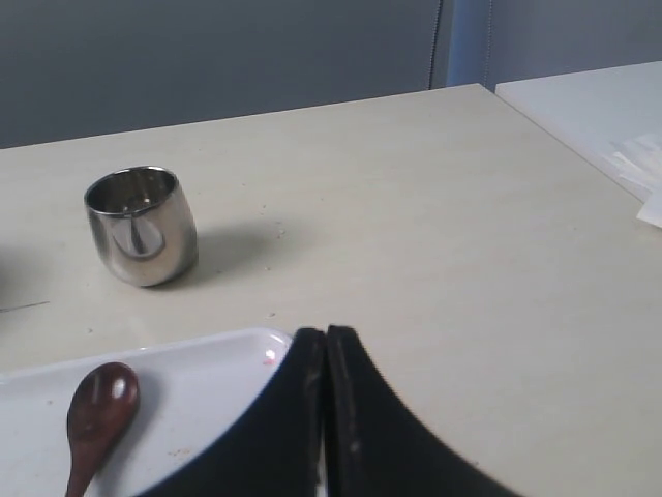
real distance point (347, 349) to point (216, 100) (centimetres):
79.3
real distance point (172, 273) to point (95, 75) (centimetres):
51.2
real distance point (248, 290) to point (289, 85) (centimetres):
55.4
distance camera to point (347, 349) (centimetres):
10.2
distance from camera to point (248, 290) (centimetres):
38.3
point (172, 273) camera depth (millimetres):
391
